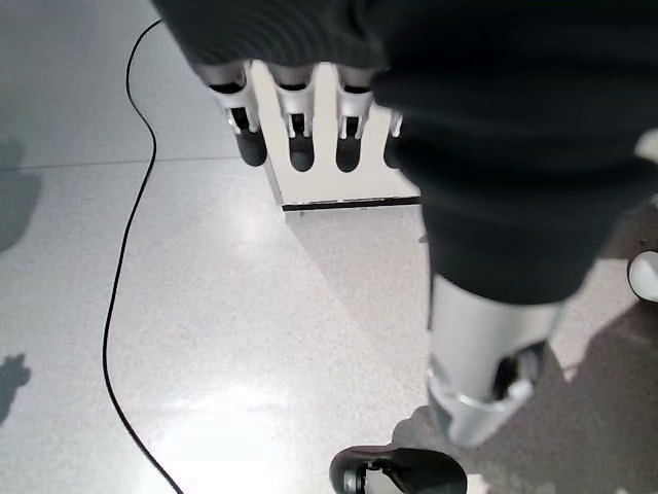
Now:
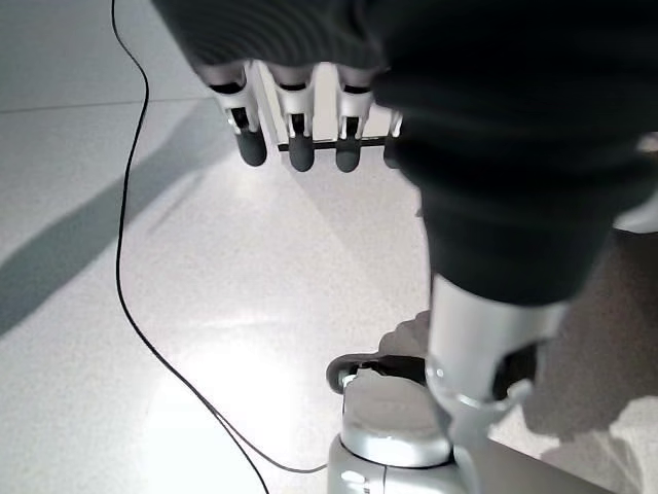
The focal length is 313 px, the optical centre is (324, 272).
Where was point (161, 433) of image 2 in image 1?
out of view
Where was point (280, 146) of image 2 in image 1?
[284, 207]
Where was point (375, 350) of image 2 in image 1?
[387, 442]
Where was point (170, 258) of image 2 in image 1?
[162, 326]
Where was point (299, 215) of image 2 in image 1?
[302, 279]
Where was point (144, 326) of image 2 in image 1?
[127, 406]
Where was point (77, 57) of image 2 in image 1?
[87, 117]
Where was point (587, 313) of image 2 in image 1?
[631, 400]
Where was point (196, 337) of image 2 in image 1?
[183, 419]
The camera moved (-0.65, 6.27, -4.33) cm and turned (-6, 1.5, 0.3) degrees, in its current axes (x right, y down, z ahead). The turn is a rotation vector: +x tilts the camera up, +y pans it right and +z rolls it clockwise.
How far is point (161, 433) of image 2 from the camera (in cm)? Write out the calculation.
Same point in image 1: out of view, so can't triangulate
Depth by eye ≈ 48.9 cm
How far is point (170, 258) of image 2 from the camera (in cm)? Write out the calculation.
Same point in image 1: (162, 326)
Lens distortion: small
Corrected for the turn = (162, 326) rotated by (6, -1.5, -0.3) degrees = (154, 294)
Parallax in y = 294 − 258 = 36 px
Pixels from centre = 294 − 272 = 22 px
Depth = (focal length × move down − pixels from centre × move ahead) ÷ parallax = (313 × 6.27 − 22 × (-4.33)) ÷ 36 = (1962.51 − (-95.26)) ÷ 36 = 2057.77 ÷ 36 = 57.2 cm
